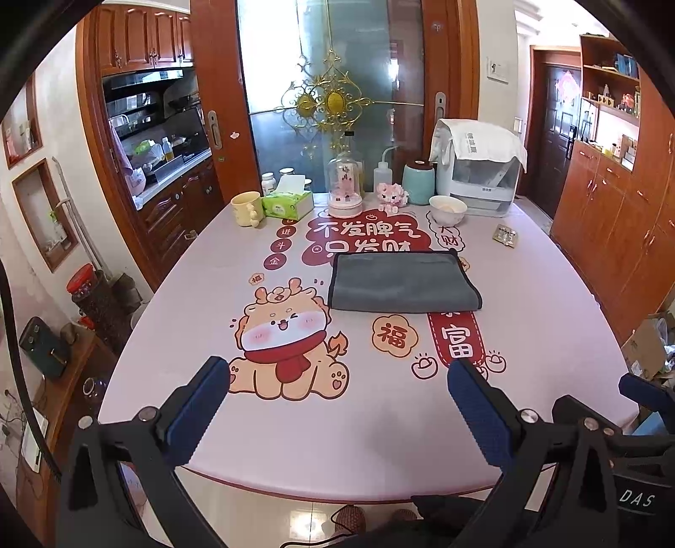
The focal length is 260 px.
Let me know the depth of the pink printed desk at <549, 304>. In inches, please.

It's about 17.6in away.

Give me the depth of the surface at <417, 332>. In inches, please.

About 17.2in from the camera.

Can you tell if the surface at <193, 169> is more than 30in away from the camera? Answer yes or no.

Yes

What distance is the surface at <357, 309> from the camera at (inches)?

The depth is 18.7in.

which of the surface at <382, 455> and the surface at <541, 181> does the camera see from farther away

Looks like the surface at <541, 181>.

At what distance from the camera does the surface at <549, 296> appear (inches)?

About 18.2in from the camera.

Using depth, how far is the surface at <417, 332> from the pink printed desk at <549, 304> (inches)?

13.8in

